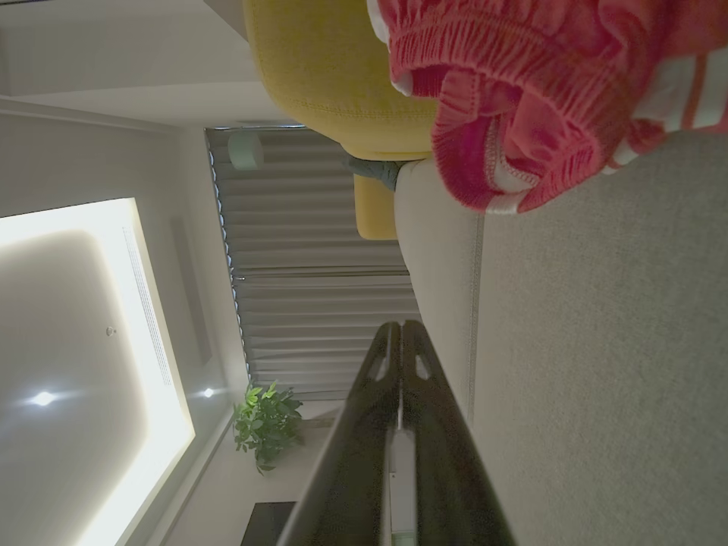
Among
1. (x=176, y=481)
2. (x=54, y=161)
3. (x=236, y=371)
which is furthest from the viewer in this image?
(x=236, y=371)

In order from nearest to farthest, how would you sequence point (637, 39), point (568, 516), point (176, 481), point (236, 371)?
point (637, 39), point (568, 516), point (176, 481), point (236, 371)

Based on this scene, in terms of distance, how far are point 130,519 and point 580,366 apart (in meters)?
3.39

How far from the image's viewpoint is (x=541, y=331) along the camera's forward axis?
0.24 m

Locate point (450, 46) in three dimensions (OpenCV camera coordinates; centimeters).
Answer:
(3.1, -8.2, 13.8)

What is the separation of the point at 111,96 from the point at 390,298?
2.85 m

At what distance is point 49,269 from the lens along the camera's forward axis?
2275 millimetres

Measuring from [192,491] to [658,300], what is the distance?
12.958ft

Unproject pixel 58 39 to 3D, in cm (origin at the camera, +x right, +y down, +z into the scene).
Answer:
(-136.1, -104.1, 178.8)

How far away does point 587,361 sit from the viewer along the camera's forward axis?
189 mm

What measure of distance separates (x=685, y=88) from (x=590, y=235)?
87mm

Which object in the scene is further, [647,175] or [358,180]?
[358,180]

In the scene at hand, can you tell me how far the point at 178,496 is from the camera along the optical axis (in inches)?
122.95

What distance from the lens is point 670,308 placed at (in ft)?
0.44

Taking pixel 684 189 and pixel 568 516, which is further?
pixel 568 516

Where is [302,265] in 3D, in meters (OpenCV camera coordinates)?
(-0.644, -0.080, 4.085)

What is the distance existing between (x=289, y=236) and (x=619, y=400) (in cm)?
397.9

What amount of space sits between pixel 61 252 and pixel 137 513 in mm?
1880

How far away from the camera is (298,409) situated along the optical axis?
3756 millimetres

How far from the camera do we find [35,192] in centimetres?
229.3

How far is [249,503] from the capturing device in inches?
120.75

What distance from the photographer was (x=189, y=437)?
3356 mm

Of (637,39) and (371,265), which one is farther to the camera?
(371,265)
